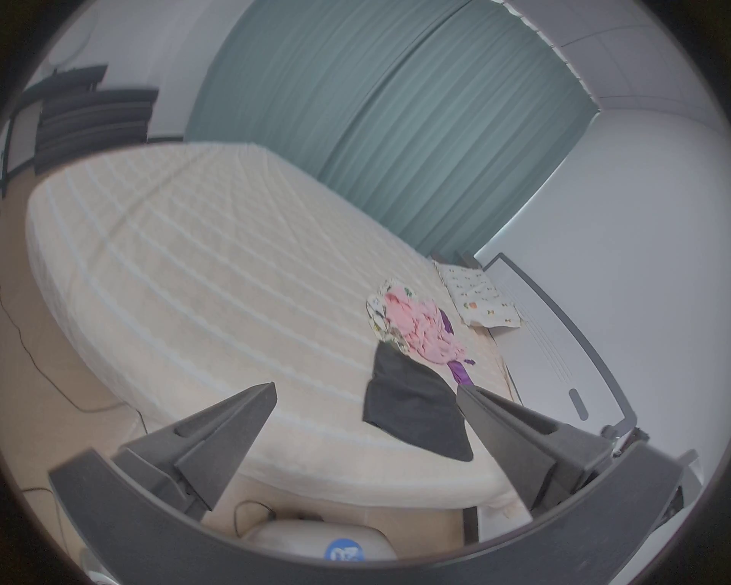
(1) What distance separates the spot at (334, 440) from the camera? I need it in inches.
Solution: About 10.8 inches
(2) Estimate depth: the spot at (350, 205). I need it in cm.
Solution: About 129.2 centimetres
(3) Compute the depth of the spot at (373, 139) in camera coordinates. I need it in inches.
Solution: About 52.8 inches
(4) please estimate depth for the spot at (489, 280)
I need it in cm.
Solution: About 132.0 centimetres
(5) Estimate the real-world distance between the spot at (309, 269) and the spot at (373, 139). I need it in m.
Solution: About 1.421 metres
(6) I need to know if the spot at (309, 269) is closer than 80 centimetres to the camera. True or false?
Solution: True
